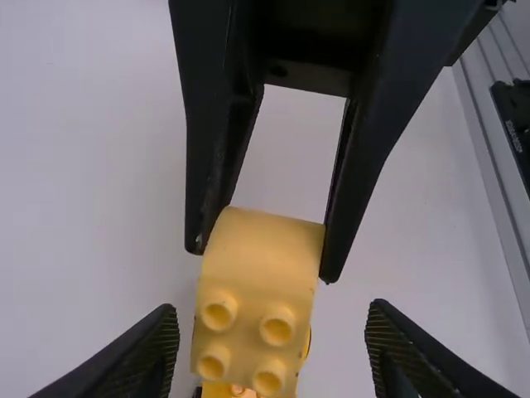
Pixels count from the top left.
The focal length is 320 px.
For the jaws to reach the studded block at (257, 287), they need to travel 0.2 inches left, 0.7 inches up and 0.2 inches back.
